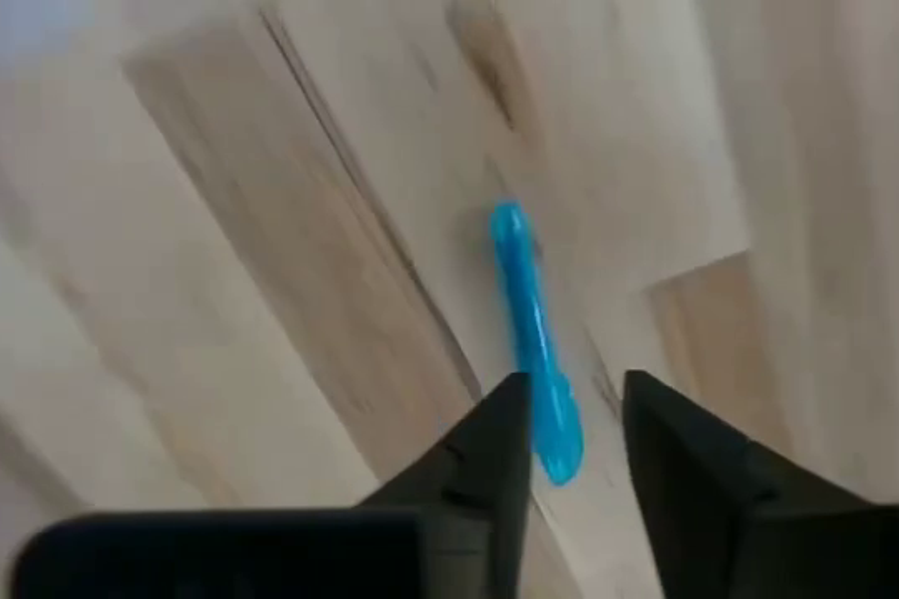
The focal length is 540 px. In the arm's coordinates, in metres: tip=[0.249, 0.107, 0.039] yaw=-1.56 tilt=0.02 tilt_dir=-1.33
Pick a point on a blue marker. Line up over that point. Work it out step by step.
Blue marker: at (535, 340)
Where the gripper would land: (561, 301)
Gap right in the picture ~ -0.008 m
Gap up in the picture ~ -0.009 m
Picture right, in the arm's axes = (cos(yaw), sin(yaw)) = (cos(-1.56), sin(-1.56)) = (0.011, -1.000)
Picture up, in the arm's axes = (-sin(yaw), cos(yaw)) = (1.000, 0.011)
Move = gap right * picture right + gap up * picture up = -0.008 * (0.011, -1.000) + (-0.009) * (1.000, 0.011) = (-0.009, 0.008) m
Goal = tip + move = (0.249, 0.107) + (-0.009, 0.008) = (0.240, 0.115) m
Length of the move = sqrt((-0.009)**2 + 0.008**2) = 0.012 m
Lined up before moving (within 0.02 m)? 0.012 < 0.02, so yes
